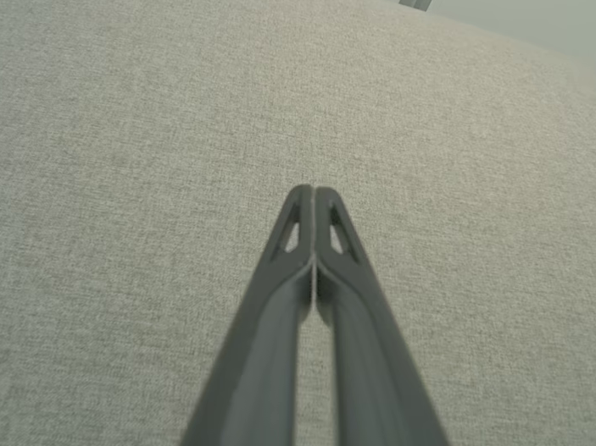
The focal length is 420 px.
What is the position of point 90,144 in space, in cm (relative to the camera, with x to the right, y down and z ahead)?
(-10.3, -3.9, 20.1)

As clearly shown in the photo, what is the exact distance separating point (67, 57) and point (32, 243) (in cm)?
12.7

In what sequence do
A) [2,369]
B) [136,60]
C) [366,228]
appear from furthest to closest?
[136,60]
[366,228]
[2,369]

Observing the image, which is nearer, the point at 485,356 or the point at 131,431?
the point at 131,431

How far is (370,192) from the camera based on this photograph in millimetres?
227

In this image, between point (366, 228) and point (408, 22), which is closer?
point (366, 228)

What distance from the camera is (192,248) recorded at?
18.5 centimetres

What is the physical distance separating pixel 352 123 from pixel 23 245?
18.6 centimetres

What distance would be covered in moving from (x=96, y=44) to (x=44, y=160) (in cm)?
9.9

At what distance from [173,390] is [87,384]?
3.0 cm

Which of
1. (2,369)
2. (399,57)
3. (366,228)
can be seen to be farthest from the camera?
(399,57)

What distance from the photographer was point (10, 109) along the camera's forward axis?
20.2 centimetres

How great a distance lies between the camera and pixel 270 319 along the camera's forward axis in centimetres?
6.9

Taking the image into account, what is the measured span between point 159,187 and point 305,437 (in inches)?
4.89

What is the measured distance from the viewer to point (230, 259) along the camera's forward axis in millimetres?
187

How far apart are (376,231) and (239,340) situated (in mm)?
158

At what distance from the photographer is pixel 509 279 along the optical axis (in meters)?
0.218

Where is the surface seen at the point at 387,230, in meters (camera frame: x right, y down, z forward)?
(0.046, 0.003, 0.216)

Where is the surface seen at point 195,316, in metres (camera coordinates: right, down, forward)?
(-0.041, 0.037, 0.172)

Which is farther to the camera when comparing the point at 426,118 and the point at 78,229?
the point at 426,118

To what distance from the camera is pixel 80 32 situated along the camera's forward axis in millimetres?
250

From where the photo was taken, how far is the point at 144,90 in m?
0.230

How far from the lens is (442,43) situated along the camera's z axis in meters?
0.365
